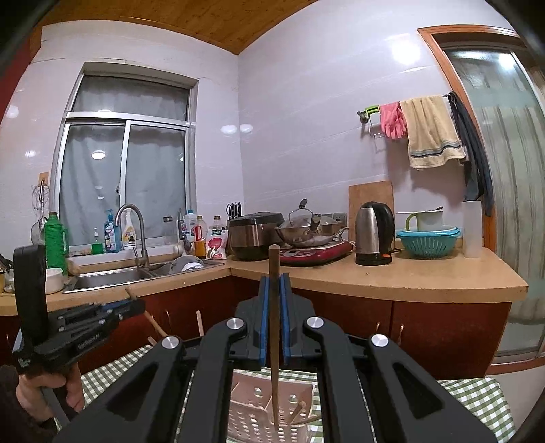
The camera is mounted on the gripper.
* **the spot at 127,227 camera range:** 1.115 metres.
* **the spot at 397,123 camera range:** 0.766 metres.
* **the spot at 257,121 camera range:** 1.569 metres.
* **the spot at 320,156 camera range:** 1.214 metres.
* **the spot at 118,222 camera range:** 0.847 metres.
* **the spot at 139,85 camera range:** 1.203 metres.
